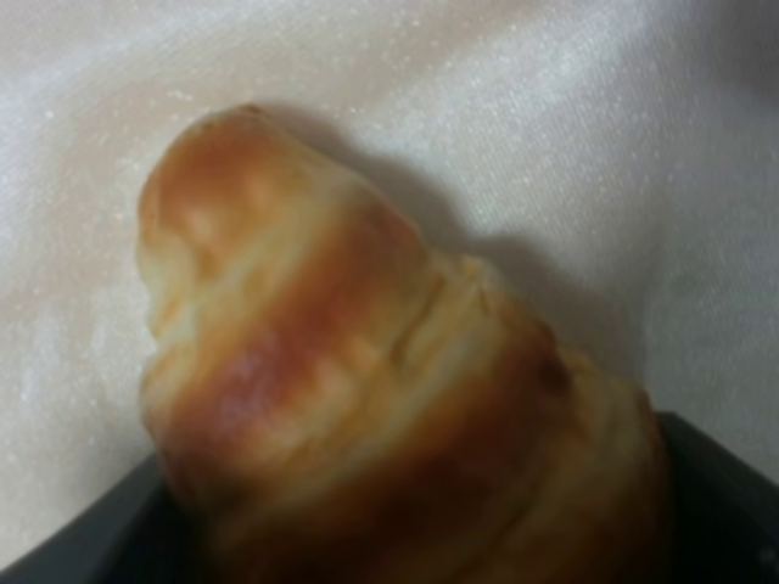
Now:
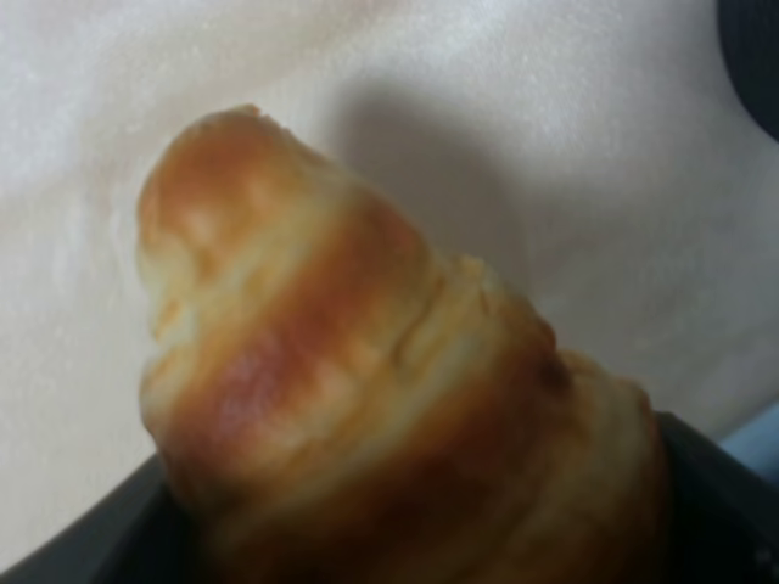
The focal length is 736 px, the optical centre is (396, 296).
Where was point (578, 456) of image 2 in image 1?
moved
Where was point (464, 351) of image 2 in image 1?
moved
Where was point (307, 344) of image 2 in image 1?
moved
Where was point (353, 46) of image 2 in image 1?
[416, 105]
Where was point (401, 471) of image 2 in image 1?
moved
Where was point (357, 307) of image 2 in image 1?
moved
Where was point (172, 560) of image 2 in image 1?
on the gripper
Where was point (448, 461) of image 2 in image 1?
moved
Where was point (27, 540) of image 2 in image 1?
out of view
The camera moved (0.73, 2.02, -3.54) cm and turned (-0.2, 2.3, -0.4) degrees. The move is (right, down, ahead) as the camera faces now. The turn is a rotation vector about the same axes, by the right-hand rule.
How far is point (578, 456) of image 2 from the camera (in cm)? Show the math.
Match in image 1: it moved, so can't triangulate
Depth by eye ≈ 9.1 cm
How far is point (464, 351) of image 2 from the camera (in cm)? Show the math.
Match in image 1: it moved, so can't triangulate
Depth by eye ≈ 9.1 cm
